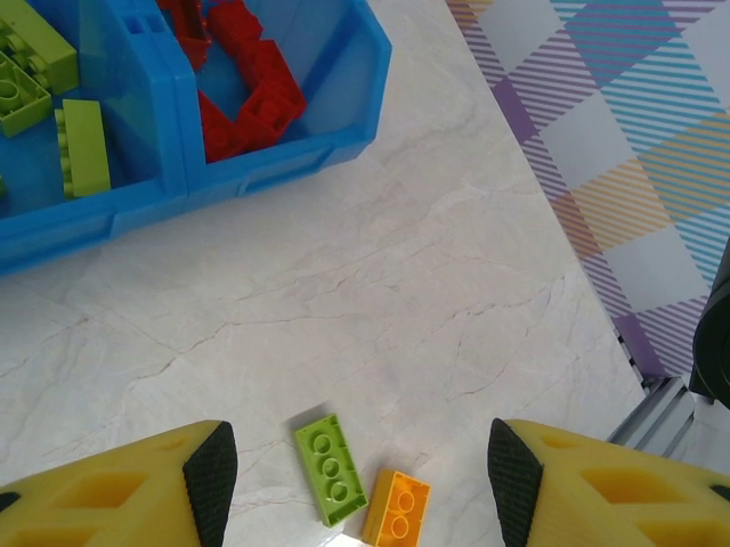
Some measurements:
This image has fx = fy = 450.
How far the fingers are from the red bricks?
11.1 inches.
Please estimate the fingertips' distance from the green brick at pixel [331, 470].
8.9 inches.
Test item: indicate whether the orange brick at pixel [397, 507] is located left or right of the gripper.
Right.
Project the fingertip-to-orange brick at pixel [397, 507] vector onto the approach axis: how long is it?
5.2 inches.
